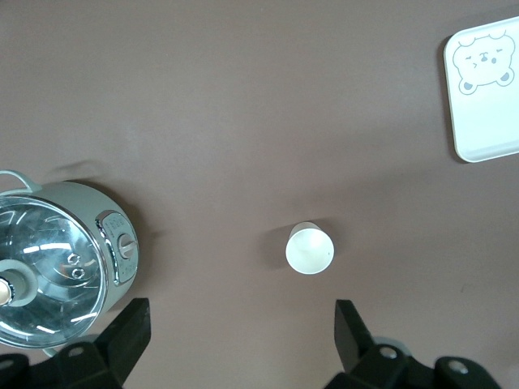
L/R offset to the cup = right 8.6 cm
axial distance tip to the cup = 33.8 cm
